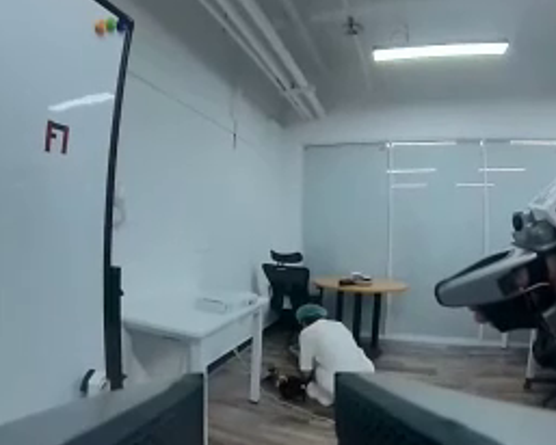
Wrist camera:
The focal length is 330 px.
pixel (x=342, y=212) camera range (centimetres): 414.5
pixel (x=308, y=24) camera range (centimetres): 345.0
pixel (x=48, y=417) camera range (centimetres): 6.1
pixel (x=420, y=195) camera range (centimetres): 384.4
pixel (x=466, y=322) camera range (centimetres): 354.5
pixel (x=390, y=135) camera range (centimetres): 400.6
